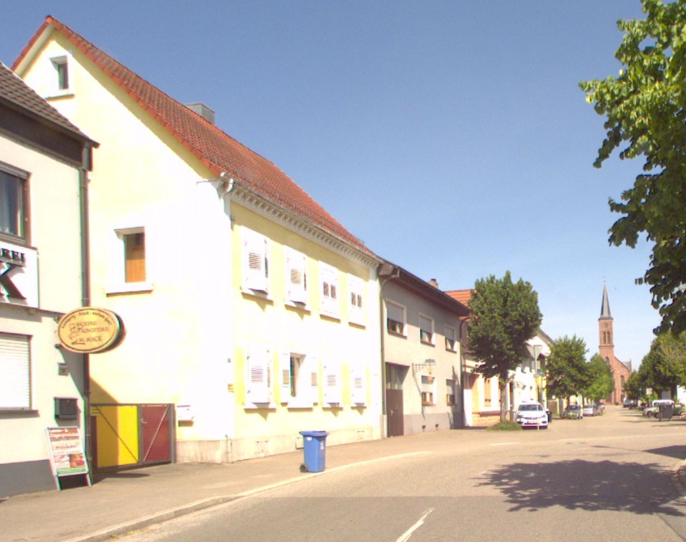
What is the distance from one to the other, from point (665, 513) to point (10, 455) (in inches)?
415

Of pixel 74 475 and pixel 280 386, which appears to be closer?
pixel 74 475

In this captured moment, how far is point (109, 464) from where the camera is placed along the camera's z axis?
14.7 metres

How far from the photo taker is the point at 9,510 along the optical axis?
32.0ft

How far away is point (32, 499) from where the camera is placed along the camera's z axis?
10.9m

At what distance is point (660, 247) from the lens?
22.0 feet

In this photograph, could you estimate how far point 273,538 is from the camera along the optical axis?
23.4 feet

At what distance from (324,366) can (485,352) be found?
11.7 meters

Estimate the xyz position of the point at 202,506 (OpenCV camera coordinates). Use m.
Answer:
(-2.08, 3.54, 9.58)

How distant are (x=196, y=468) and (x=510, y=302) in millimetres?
18924

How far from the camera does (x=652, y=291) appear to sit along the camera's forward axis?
843 centimetres

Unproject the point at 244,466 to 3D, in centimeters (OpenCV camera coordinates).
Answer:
(-233, 472, 1541)

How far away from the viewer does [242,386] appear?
1725cm

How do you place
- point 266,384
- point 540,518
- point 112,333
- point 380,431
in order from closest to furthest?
point 540,518
point 112,333
point 266,384
point 380,431

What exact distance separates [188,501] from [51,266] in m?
5.23

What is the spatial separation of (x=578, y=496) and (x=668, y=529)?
2.78m

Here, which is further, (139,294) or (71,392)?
(139,294)

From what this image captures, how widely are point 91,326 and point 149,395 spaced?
5.53 metres

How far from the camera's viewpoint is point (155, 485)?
487 inches

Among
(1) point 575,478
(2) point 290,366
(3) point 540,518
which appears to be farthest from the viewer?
(2) point 290,366

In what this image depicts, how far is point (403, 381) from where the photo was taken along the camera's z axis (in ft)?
91.3

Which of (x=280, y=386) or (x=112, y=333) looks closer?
(x=112, y=333)

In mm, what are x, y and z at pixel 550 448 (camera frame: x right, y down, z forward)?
(6311, 5243, 17325)
